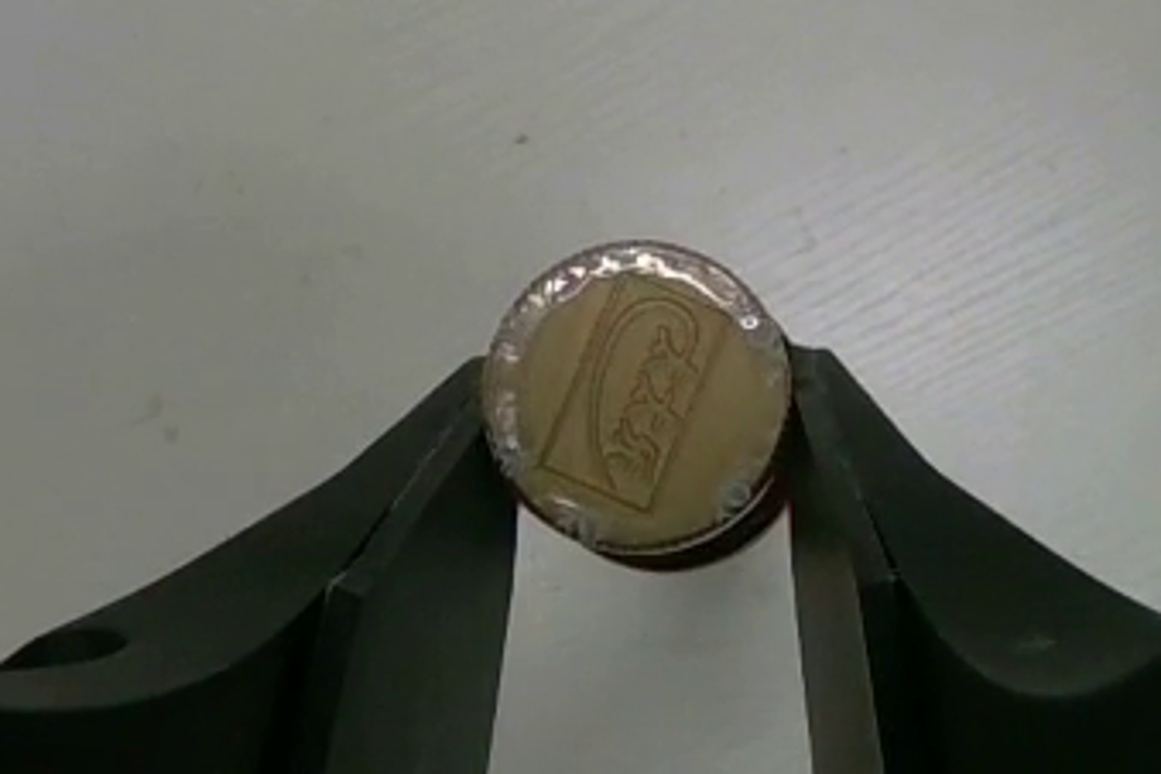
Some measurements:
Operator: Before I do anything, I need to know how wide the brown cap is. Give it in centimeters.
Robot: 3 centimetres
